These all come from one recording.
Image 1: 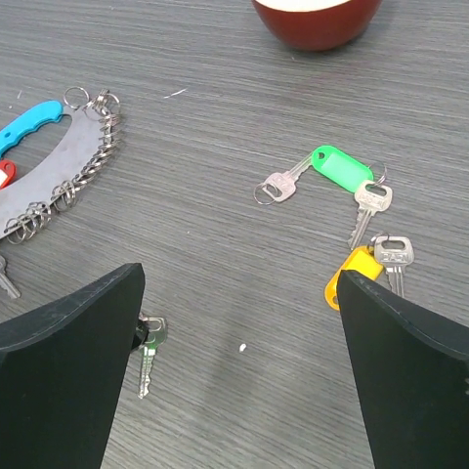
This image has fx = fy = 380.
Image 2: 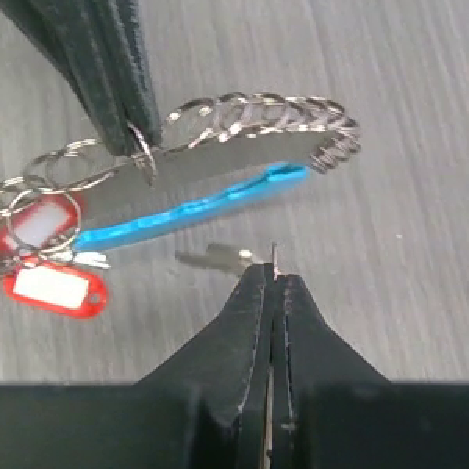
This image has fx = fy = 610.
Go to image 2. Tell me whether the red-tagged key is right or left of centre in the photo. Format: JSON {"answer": "left"}
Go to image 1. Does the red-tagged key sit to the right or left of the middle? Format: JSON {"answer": "left"}
